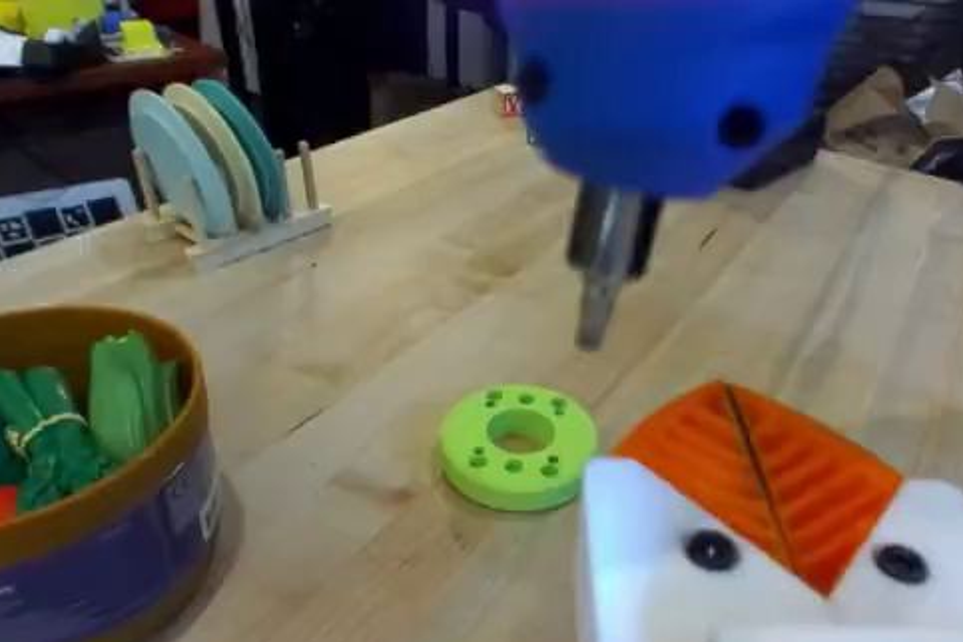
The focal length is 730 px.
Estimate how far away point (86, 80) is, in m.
1.279
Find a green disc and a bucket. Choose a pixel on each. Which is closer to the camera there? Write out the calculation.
Green disc: at (515, 431), depth ≈ 42.1 cm
Bucket: at (50, 587), depth ≈ 25.1 cm
Depths: 25.1 < 42.1
Answer: bucket
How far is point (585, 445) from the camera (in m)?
0.398
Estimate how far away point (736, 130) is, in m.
0.078
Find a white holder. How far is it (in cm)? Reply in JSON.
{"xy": [210, 250], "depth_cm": 55.7}
